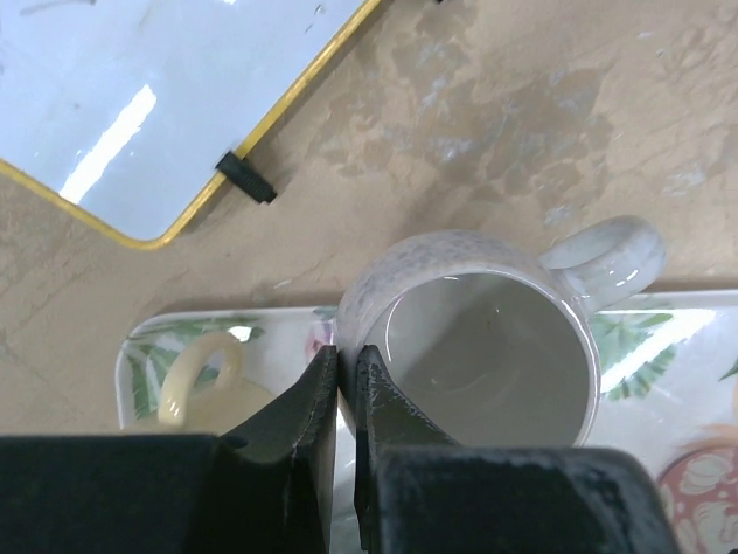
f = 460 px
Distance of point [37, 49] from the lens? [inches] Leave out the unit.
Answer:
8.3
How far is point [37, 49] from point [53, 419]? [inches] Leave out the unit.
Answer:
9.6
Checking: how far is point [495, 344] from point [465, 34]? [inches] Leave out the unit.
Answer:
7.1
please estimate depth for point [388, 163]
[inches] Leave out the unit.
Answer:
10.7
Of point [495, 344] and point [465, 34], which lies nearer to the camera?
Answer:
point [495, 344]
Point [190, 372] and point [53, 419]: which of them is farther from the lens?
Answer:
point [53, 419]
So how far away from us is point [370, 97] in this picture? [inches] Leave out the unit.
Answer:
10.6
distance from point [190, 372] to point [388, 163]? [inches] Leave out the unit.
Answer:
6.3
